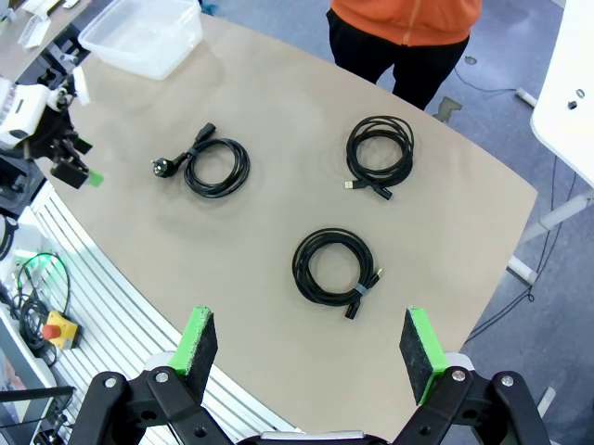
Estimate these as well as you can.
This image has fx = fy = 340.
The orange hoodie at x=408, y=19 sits 586 mm from the camera.
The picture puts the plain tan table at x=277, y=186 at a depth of 594 mm.
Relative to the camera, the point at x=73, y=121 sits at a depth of 712 mm.
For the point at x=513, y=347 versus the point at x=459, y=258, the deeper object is the point at x=513, y=347.
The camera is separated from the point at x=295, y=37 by 1868 mm.
